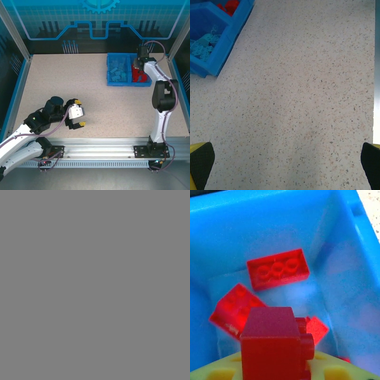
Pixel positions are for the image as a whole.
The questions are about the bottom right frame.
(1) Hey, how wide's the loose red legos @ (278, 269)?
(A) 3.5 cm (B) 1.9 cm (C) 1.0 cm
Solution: A
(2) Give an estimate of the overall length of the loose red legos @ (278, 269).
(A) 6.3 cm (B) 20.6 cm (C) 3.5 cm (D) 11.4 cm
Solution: A
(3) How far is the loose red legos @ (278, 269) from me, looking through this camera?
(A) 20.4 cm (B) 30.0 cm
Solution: A
